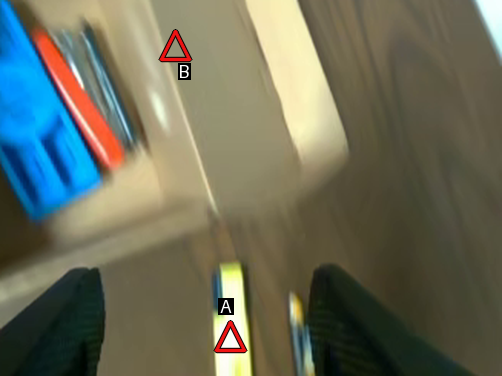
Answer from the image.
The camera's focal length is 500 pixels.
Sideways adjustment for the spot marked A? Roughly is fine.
To line the gripper up with the spot marked A, it needs to move 2cm to the right.
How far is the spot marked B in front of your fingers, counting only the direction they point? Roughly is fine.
The approach-axis offset between the TCP and the spot marked B is 21cm.
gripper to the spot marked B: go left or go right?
To line up with the spot marked B, the gripper must shift left.
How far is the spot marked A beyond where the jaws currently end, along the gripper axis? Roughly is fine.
Only counting the approach direction, the spot marked A is forward of the fingertip plane by 18cm.
